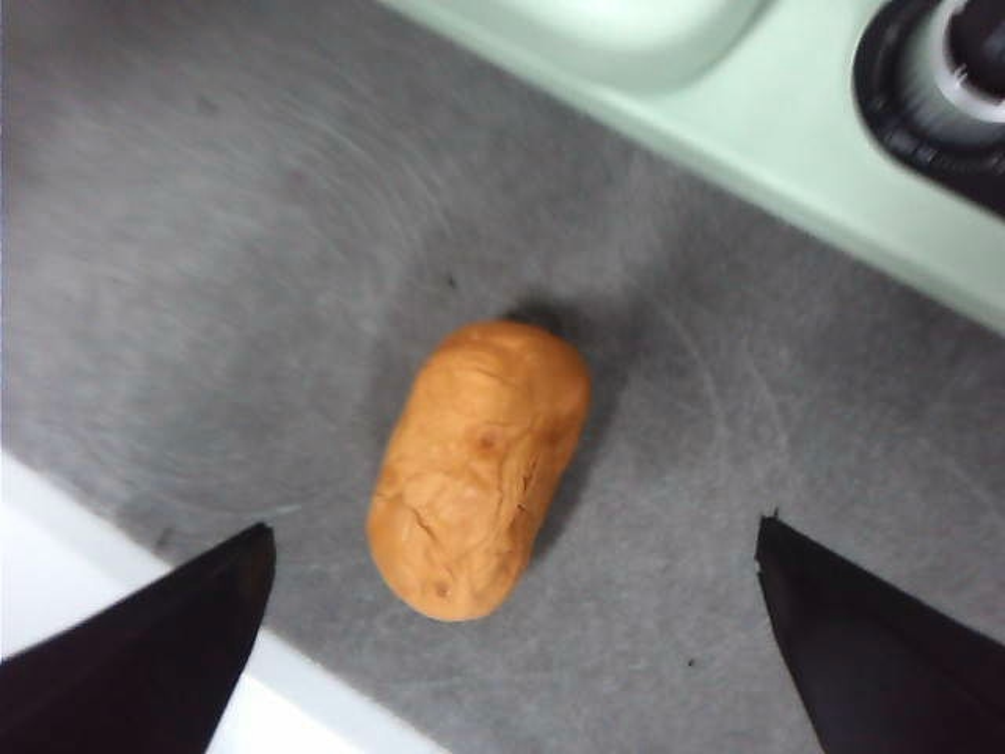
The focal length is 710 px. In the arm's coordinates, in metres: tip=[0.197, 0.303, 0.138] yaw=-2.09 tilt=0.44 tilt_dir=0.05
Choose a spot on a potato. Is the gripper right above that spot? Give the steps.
Potato: pixel (487, 432)
Spot straight below the gripper: (601, 464)
Error right in the image ≈ -0.025 m
Error up in the image ≈ 0.014 m
Image right, in the arm's axes = (cos(yaw), sin(yaw)) = (cos(-2.09), sin(-2.09)) = (-0.496, -0.868)
Image up, in the arm's axes = (-sin(yaw), cos(yaw)) = (0.868, -0.496)
Move = error right × image right + error up × image up = -0.025 × (-0.496, -0.868) + 0.014 × (0.868, -0.496) = (0.025, 0.015) m
New position = tip + move = (0.197, 0.303) + (0.025, 0.015) = (0.222, 0.318) m
Distance to move = √(0.025² + 0.015²) = 0.029 m
Lined up (within 0.02 m)? 0.029 ≥ 0.02, so no
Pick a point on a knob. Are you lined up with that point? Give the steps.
Knob: pixel (953, 54)
Spot straight below the gripper: (601, 464)
Error right in the image ≈ 0.079 m
Error up in the image ≈ 0.096 m
Image right, in the arm's axes = (cos(yaw), sin(yaw)) = (cos(-2.09), sin(-2.09)) = (-0.496, -0.868)
Image up, in the arm's axes = (-sin(yaw), cos(yaw)) = (0.868, -0.496)
Move = error right × image right + error up × image up = 0.079 × (-0.496, -0.868) + 0.096 × (0.868, -0.496) = (0.044, -0.116) m
New position = tip + move = (0.197, 0.303) + (0.044, -0.116) = (0.241, 0.187) m
Distance to move = √(0.044² + (-0.116)²) = 0.124 m
Lined up (within 0.02 m)? 0.124 ≥ 0.02, so no
